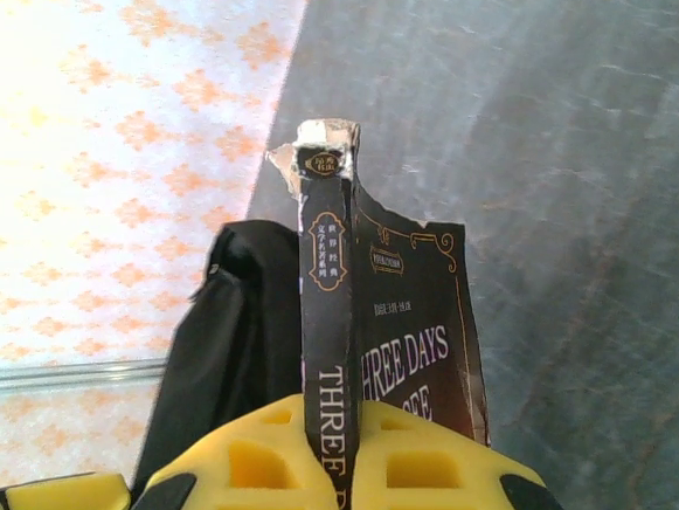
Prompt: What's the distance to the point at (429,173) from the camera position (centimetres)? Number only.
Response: 29.4

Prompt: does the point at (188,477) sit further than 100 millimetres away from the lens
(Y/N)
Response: N.

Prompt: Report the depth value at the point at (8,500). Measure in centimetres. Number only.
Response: 23.0

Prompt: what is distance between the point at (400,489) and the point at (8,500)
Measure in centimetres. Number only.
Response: 25.9

